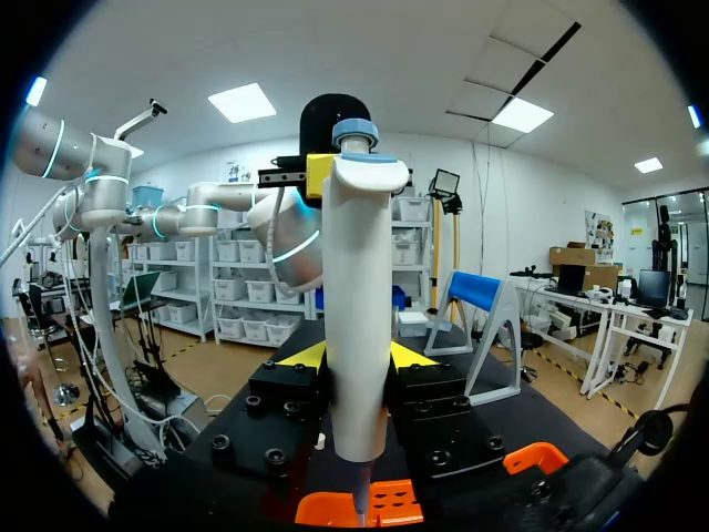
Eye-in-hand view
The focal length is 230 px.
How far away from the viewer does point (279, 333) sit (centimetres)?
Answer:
217.9
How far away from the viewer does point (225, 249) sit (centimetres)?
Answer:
228.3
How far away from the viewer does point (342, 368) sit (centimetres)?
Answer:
9.1
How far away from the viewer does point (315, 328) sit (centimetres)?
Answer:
95.2
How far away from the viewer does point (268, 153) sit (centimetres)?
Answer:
273.8
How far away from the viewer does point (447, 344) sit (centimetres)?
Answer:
74.3
